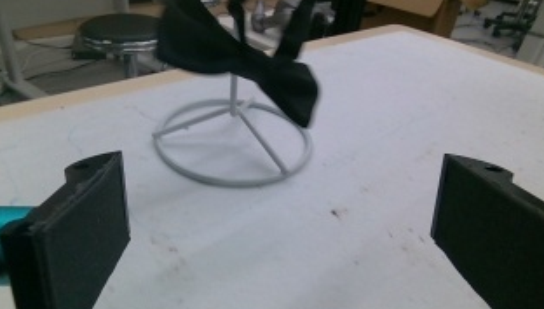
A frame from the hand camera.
**What's the depth of the surface at [170, 280] in this frame (cm)? Number only.**
20.8

**For this image, determine the depth of the surface at [58, 21]. (Unit: cm) Number only.**
164.8

**Is the surface at [408, 194] located more distant from the camera compared to the surface at [203, 297]?**
yep

**Roughly how much farther back than the surface at [131, 121] is the surface at [522, 110] (cm)? Number only.**
11.9

**Depth to the surface at [367, 290], please. (Unit: cm) Number only.**
22.1

